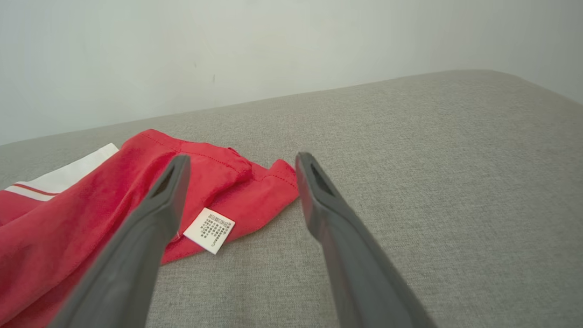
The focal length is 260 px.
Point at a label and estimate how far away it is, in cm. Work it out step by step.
Position in the image: (209, 229)
Endpoints: (198, 245), (219, 214)
Apparent span = sqrt((219 - 198)**2 + (245 - 214)**2) = 37 px
Physical span ~ 2.7 cm
Depth = focal length * physical span / apparent span = 260 * 2.7 / 37 = 19.0 cm
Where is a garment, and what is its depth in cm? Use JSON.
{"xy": [14, 246], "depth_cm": 17.2}
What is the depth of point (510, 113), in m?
0.277
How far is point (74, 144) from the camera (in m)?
0.415
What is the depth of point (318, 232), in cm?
8.5
